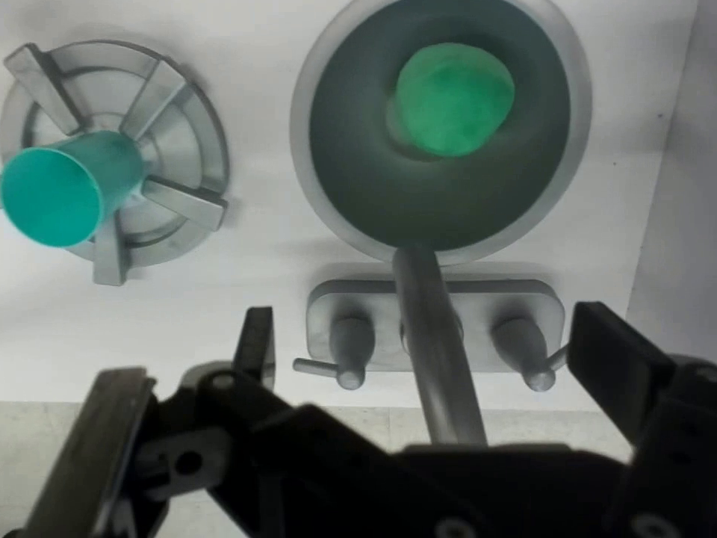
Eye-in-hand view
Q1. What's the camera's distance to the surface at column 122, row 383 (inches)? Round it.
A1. about 4 in

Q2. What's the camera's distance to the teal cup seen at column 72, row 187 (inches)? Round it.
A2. about 11 in

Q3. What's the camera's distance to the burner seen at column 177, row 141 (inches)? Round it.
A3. about 13 in

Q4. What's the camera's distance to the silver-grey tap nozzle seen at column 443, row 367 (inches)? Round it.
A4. about 9 in

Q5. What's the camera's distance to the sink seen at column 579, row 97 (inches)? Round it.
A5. about 13 in

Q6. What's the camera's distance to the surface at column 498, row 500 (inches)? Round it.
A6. about 3 in

